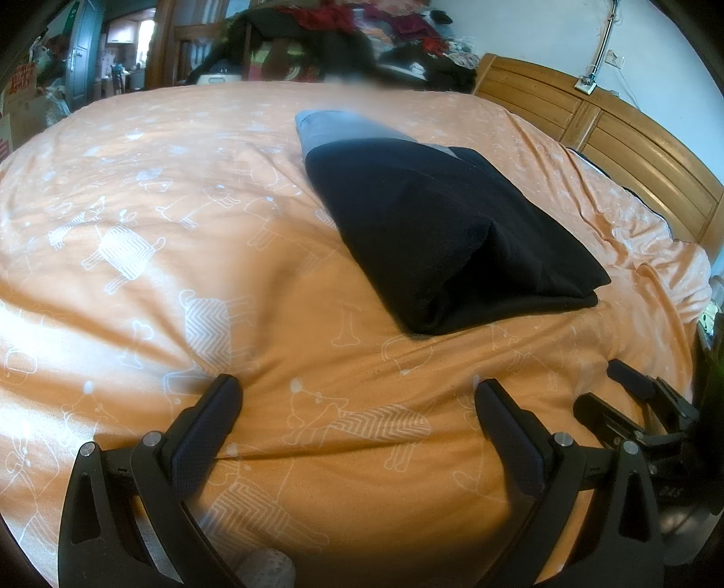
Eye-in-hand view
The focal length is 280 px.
- The black garment located at [443, 234] is how far from the camera? (Unit: m) Answer in JSON.
- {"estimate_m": 0.115}
- Relative to the spot at pixel [510, 339], how far back does the spot at pixel [402, 190] sit? (Unit: m) Answer in JSON.
- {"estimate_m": 0.024}
- The black garment located at [443, 234] from the orange bedsheet located at [181, 253], distance? (Unit: m) Answer in JSON.
- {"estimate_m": 0.119}
- Which of the spot at pixel [300, 226] and the spot at pixel [420, 282] is the camera farther from? Answer in JSON.
- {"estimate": "spot at pixel [300, 226]"}
